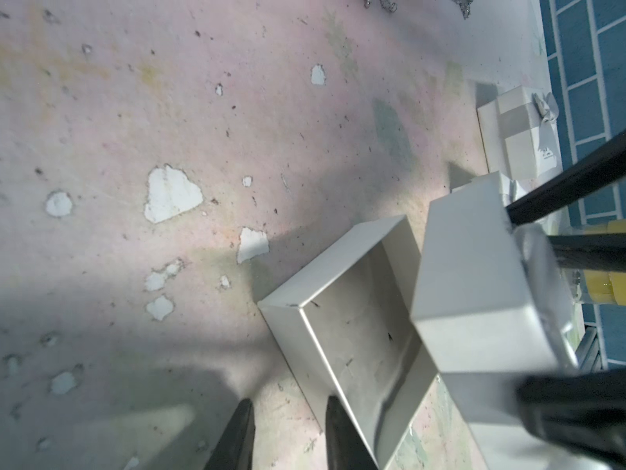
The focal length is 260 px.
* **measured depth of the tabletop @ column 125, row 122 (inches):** 3.3
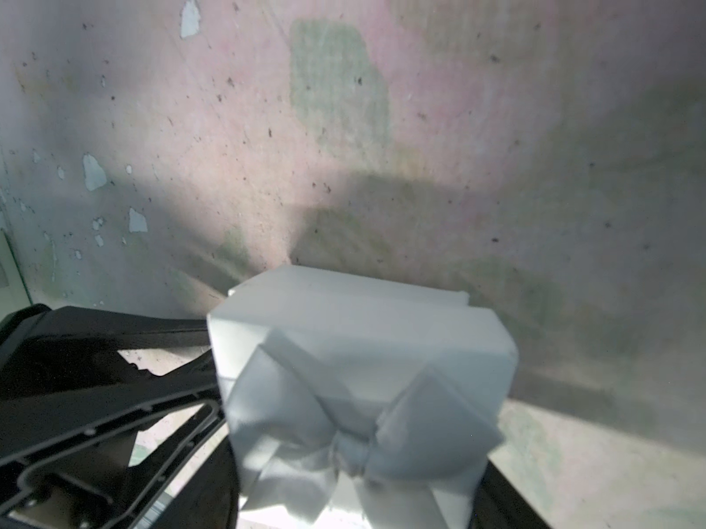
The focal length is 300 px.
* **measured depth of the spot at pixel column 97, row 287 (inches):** 7.4
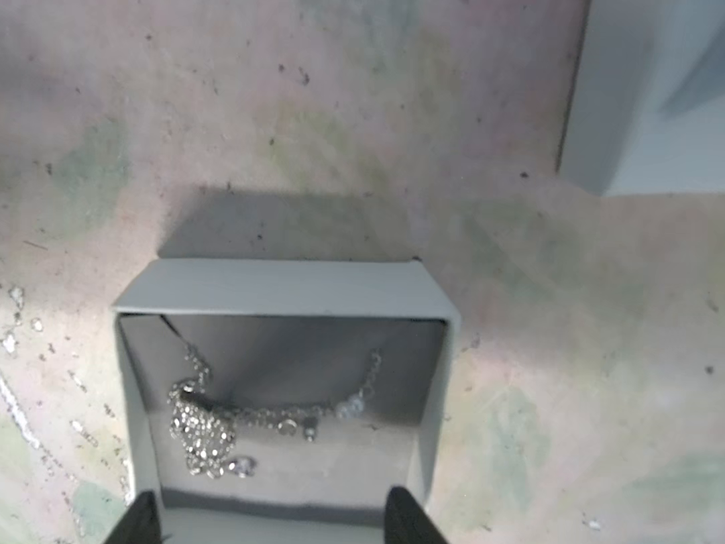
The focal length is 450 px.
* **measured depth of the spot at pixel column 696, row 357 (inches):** 5.8
